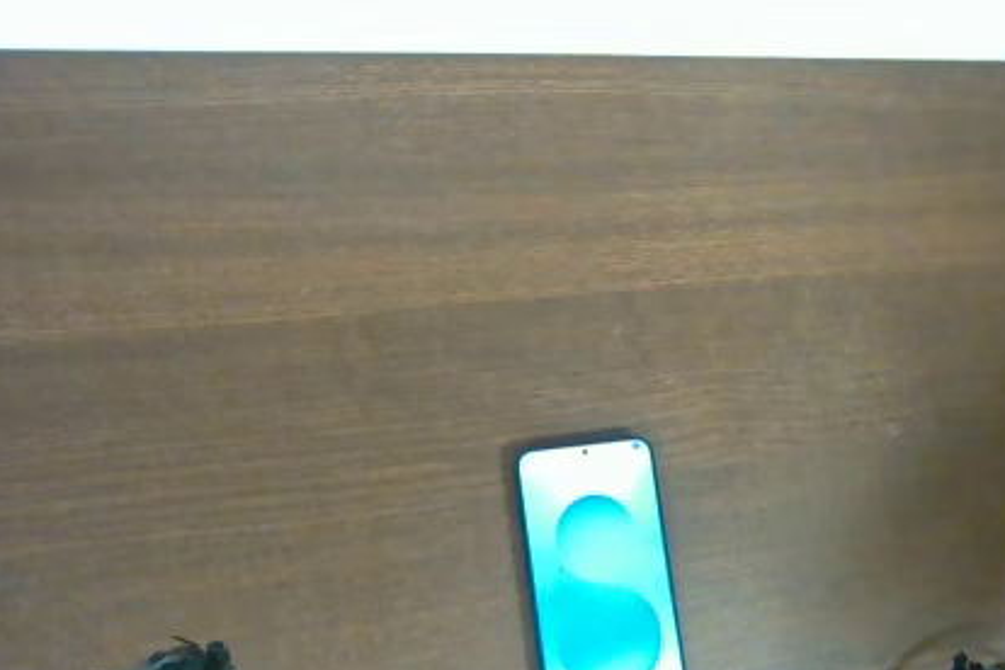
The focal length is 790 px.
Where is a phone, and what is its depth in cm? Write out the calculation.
Position in the image: (603, 591)
Edges: (532, 606), (674, 588)
Apparent span = sqrt((674 - 532)^2 + (606 - 588)^2) = 143 px
Actual span ≈ 7.6 cm
Depth = focal length * actual span / apparent span = 790 * 7.6 / 143 = 42.0 cm
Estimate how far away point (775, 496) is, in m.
0.46
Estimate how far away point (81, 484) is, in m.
0.36
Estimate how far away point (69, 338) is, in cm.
37.2
